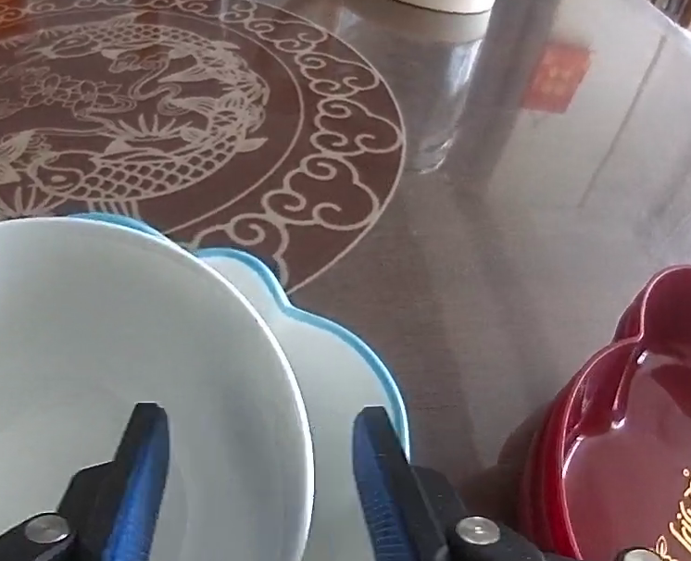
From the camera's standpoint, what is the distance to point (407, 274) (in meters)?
0.236

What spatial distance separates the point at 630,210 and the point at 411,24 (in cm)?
21.2

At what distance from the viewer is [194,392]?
11.5 centimetres

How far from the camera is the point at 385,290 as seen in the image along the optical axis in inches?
8.97

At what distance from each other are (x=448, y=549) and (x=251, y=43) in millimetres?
329

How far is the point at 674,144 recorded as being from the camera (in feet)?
1.227

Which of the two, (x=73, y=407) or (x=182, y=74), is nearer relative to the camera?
(x=73, y=407)

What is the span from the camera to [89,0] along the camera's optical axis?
1.155 feet

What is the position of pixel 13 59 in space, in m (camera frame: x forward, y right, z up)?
(0.291, -0.200, 0.139)

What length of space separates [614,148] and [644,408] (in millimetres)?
219

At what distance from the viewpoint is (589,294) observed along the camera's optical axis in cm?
25.1

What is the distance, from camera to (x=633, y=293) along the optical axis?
0.258 meters

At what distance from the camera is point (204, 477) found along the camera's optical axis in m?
0.110

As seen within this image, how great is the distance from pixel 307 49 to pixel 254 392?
29.2 centimetres

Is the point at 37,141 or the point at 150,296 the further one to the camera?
the point at 37,141

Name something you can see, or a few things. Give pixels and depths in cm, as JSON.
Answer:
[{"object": "white bowl", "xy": [20, 446], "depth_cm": 11.6}, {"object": "table", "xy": [584, 179], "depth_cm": 31.1}, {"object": "fish medallion", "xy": [83, 121], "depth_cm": 26.2}, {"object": "blue-rimmed plate", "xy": [345, 363], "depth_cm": 14.2}]

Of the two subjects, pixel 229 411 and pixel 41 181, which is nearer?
pixel 229 411

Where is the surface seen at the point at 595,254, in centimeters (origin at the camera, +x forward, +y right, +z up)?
(27.1, 12.7, 1.3)
